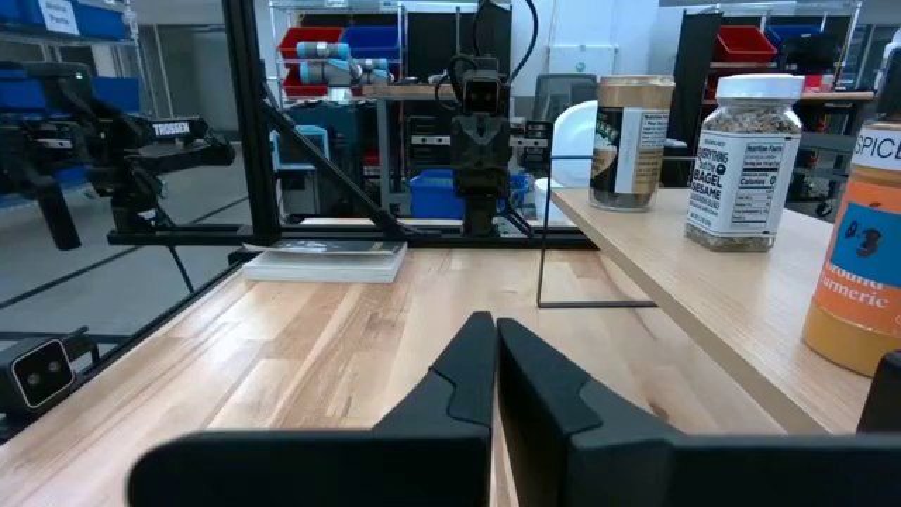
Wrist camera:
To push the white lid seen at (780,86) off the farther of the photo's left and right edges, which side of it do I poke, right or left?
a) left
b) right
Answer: b) right
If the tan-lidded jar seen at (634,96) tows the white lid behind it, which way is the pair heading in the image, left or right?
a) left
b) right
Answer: a) left
